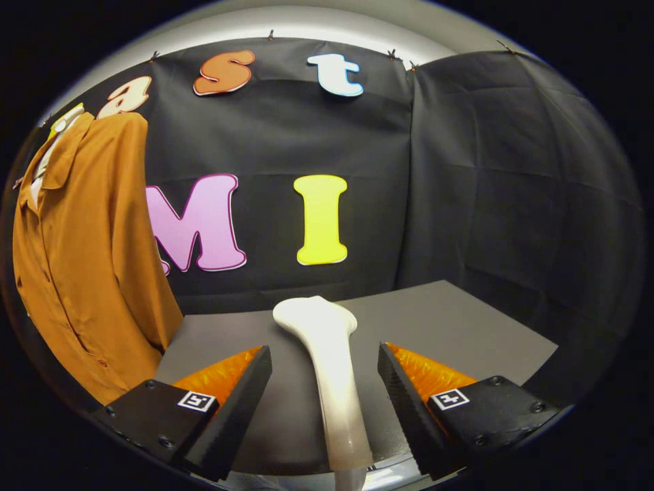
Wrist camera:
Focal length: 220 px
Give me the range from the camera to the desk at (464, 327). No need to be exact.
0.27 m
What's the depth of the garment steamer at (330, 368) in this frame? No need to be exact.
0.18 m
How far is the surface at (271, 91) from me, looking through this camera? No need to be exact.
0.53 m
